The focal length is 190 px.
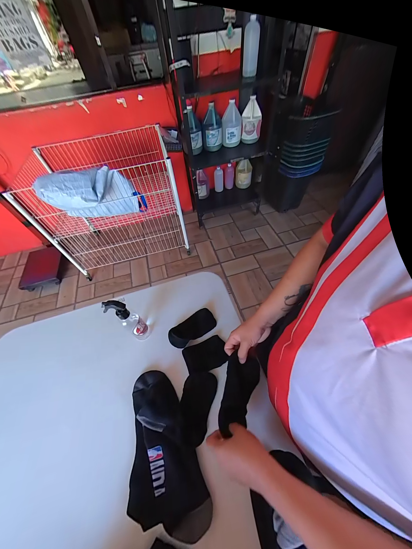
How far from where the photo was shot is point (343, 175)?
5.927 ft

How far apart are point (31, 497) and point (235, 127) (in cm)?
199.5

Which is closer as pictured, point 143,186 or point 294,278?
point 294,278

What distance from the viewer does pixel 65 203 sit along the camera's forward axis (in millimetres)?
960

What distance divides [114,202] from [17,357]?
0.91m

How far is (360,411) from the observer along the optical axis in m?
0.17

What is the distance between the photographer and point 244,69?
113.4 cm

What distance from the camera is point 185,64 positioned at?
94.9cm

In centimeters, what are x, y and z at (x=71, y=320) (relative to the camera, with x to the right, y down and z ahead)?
(-47.3, 16.4, 67.6)

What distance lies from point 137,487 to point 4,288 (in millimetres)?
2105

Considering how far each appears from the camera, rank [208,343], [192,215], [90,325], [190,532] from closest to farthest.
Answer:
[190,532] < [208,343] < [90,325] < [192,215]

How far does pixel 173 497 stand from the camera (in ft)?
1.21

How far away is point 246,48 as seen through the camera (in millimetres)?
1053

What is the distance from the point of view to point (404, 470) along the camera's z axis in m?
0.15

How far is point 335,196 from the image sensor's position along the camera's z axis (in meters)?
1.88

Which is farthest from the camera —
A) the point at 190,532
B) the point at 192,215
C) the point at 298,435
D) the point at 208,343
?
the point at 192,215

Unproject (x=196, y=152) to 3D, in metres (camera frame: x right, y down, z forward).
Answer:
(-0.070, -0.930, 1.458)

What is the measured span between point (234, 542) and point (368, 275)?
2.008 ft

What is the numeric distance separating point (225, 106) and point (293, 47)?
0.85m

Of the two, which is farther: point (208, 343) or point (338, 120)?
point (338, 120)

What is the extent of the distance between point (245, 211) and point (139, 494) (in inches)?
77.24

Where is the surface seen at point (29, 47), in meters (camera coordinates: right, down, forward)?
(-0.965, -1.242, 1.047)

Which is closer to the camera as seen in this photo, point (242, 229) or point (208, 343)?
point (208, 343)
